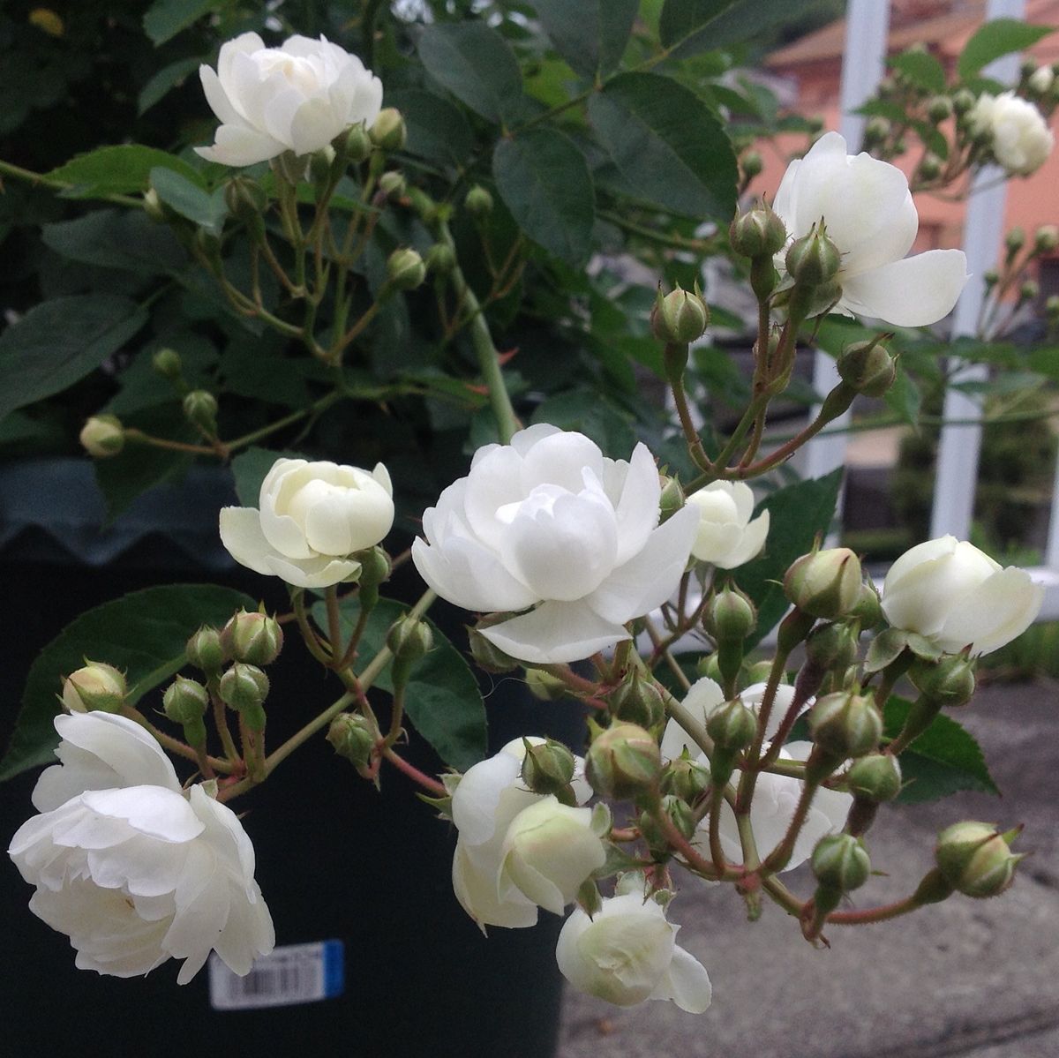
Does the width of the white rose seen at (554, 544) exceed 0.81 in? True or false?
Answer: true
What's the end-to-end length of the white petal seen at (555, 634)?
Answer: 0.9 in
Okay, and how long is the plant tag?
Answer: 1.5 in
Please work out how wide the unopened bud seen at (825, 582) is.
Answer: 0.5 in
